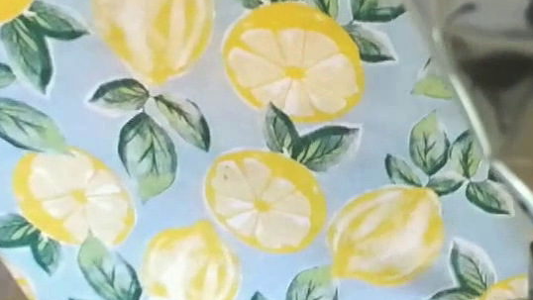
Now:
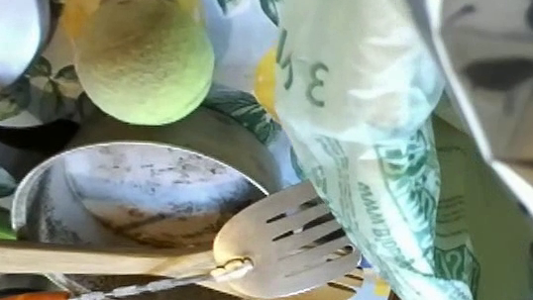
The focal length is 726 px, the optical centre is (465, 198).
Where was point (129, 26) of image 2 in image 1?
out of view
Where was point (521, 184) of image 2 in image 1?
moved
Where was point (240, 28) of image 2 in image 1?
out of view
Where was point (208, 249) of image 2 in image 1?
out of view
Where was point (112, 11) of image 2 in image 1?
out of view
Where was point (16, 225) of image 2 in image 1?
out of view
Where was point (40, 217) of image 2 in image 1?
out of view
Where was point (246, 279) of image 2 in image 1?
out of view
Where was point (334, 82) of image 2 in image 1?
out of view
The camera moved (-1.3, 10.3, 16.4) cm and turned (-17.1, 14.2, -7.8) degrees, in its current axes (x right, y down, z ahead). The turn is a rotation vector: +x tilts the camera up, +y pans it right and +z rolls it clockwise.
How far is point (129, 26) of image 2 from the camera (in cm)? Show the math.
In image 1: out of view, so can't triangulate
Estimated depth ≈ 35.7 cm
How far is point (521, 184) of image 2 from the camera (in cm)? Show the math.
In image 1: it moved, so can't triangulate
Estimated depth ≈ 12.9 cm
